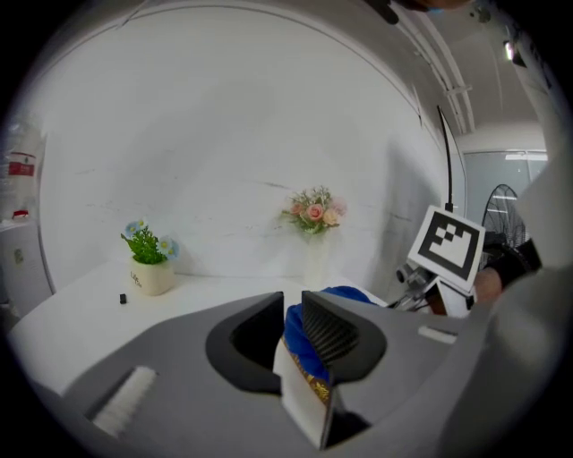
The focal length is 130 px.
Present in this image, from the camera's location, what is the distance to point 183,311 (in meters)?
0.214

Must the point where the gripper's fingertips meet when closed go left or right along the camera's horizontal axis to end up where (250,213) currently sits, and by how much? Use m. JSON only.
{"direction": "left", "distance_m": 0.120}

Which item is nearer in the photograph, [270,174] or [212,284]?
[212,284]

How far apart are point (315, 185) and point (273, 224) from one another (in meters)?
0.199

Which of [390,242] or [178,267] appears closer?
[178,267]

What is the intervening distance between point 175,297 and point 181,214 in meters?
0.223

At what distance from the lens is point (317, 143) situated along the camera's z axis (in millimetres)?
434

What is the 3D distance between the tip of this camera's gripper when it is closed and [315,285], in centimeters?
34.1

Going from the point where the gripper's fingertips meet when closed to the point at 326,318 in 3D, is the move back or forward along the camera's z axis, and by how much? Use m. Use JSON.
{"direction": "back", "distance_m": 0.033}

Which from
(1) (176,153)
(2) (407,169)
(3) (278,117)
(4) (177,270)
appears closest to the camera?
(1) (176,153)

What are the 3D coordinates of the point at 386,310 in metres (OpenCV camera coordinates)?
(0.061, 0.052, 0.064)

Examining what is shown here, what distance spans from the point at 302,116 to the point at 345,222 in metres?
0.434

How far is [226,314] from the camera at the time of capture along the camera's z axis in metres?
0.068

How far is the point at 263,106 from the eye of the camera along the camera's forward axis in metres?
0.353

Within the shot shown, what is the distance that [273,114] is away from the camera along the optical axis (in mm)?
369

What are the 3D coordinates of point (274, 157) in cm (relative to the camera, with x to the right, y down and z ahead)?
(-4.1, -21.8, 39.3)

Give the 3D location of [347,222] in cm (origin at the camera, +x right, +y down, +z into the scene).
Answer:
(24.7, -2.1, 52.5)

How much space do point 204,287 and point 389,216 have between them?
33.93 inches

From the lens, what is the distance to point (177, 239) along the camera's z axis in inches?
12.92

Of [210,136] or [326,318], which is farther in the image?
[210,136]

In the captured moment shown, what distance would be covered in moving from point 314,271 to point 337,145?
1.572ft

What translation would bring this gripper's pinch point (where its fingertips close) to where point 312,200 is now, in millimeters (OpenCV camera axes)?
(64, -129, 265)

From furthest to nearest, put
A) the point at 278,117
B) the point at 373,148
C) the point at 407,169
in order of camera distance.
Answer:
the point at 407,169 → the point at 373,148 → the point at 278,117

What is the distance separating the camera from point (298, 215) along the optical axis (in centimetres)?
35.9

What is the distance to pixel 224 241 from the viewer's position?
1.236ft

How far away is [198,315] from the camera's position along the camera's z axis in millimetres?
62

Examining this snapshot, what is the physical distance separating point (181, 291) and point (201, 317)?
0.324 m
